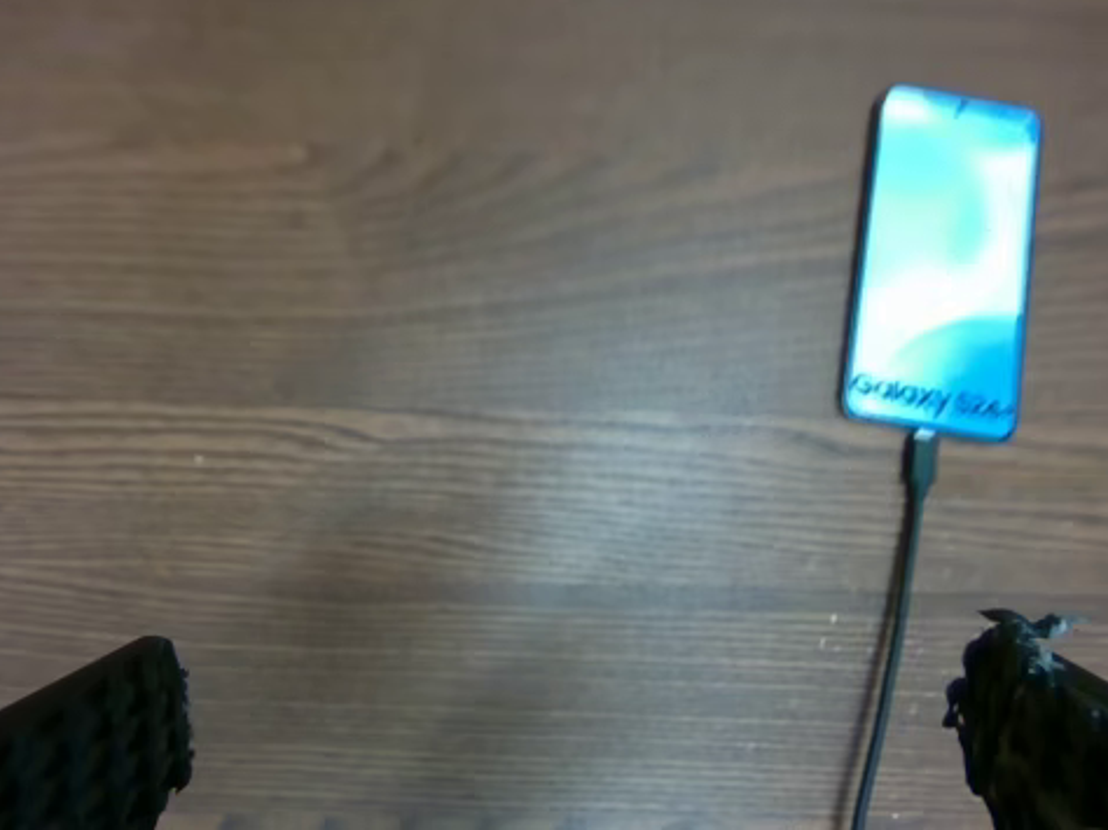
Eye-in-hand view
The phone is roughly 77 mm across.
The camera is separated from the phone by 331 mm.
